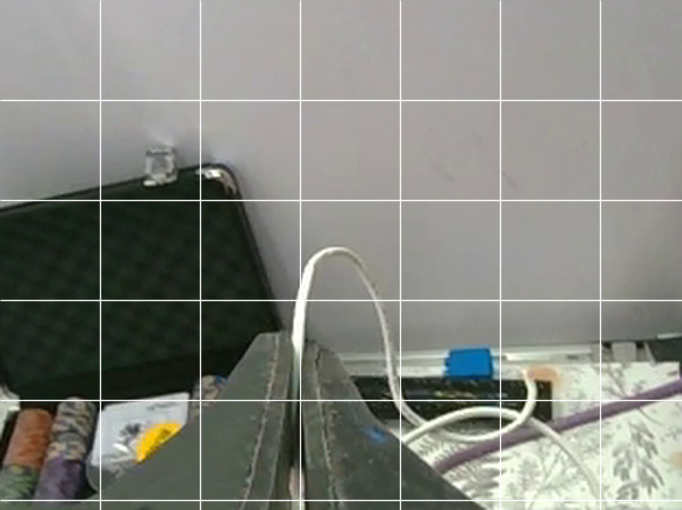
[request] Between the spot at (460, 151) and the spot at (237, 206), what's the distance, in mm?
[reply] 201 mm.
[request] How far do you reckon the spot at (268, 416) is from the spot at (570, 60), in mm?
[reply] 608 mm.
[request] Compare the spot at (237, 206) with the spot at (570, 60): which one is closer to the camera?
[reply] The spot at (570, 60).
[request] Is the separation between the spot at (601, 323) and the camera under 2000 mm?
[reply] Yes.
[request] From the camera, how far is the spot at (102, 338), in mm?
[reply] 853 mm.
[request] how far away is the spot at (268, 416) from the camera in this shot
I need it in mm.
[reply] 105 mm.
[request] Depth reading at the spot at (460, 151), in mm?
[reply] 730 mm.
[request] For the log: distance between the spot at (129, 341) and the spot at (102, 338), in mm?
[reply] 26 mm.
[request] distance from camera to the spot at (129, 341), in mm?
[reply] 856 mm.
